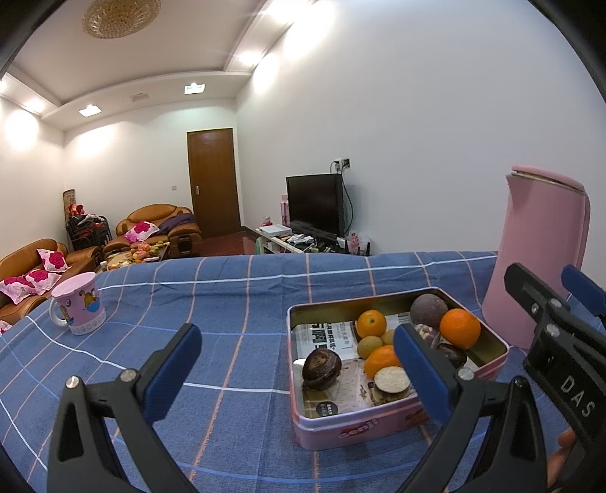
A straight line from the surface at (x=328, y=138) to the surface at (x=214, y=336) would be 1810 mm long.
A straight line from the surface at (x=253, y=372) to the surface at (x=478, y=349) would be 247 mm long.
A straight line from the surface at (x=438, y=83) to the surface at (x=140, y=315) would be 1466 mm long.
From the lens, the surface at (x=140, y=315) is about 316 mm away.
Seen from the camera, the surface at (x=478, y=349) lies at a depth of 180 mm.
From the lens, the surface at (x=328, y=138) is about 1687 mm away.
